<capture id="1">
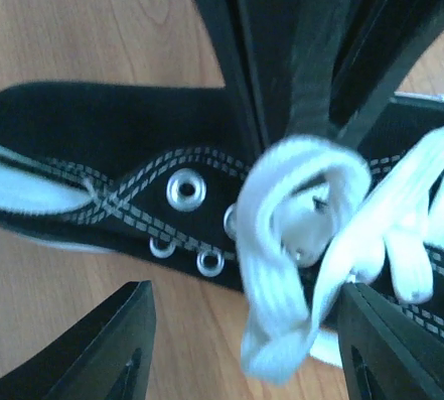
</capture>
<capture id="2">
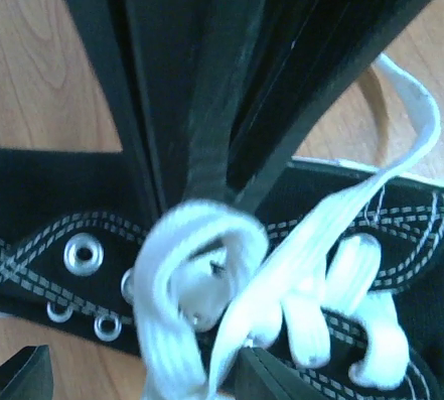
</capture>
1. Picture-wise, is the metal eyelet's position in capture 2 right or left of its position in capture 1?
left
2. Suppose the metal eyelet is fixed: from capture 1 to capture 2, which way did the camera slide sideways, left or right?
right
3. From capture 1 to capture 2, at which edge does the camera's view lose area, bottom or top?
bottom
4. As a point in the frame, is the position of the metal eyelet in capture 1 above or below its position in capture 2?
above
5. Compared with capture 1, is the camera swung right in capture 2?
yes
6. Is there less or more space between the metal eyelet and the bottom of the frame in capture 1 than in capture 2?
more
